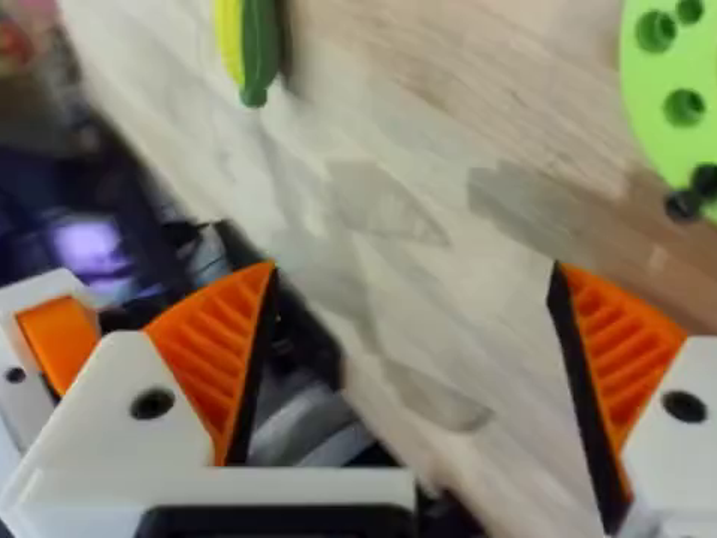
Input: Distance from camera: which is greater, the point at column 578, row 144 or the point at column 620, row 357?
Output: The point at column 578, row 144
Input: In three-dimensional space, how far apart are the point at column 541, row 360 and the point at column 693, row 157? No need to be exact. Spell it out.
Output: One hundred thirty-seven millimetres
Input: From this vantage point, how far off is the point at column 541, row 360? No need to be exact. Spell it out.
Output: Two hundred forty-four millimetres
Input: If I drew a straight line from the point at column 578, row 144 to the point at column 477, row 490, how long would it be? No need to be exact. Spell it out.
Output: Two hundred sixty-two millimetres
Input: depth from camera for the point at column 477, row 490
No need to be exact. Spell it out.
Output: Three hundred fifty-seven millimetres
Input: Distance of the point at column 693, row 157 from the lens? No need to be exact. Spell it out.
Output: One hundred twenty-seven millimetres
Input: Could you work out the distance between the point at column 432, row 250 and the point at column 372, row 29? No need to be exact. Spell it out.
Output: One hundred eight millimetres
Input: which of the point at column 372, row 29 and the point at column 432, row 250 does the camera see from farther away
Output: The point at column 432, row 250
